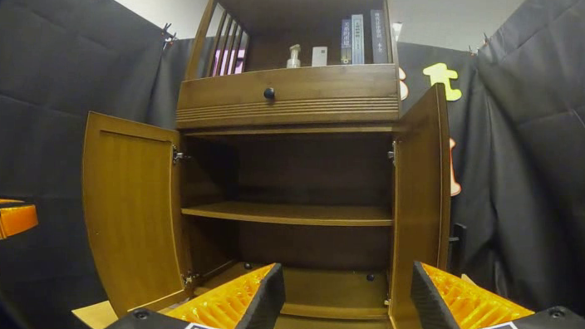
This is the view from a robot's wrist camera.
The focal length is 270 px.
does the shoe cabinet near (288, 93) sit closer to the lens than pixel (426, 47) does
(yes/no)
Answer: Yes
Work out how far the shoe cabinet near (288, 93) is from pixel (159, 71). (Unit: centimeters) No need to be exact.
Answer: 110 cm
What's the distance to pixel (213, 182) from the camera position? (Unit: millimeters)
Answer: 811 mm
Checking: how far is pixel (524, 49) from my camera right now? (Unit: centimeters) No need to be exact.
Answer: 70 cm
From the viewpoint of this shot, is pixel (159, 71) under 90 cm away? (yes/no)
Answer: No
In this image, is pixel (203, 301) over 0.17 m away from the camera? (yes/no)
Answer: No
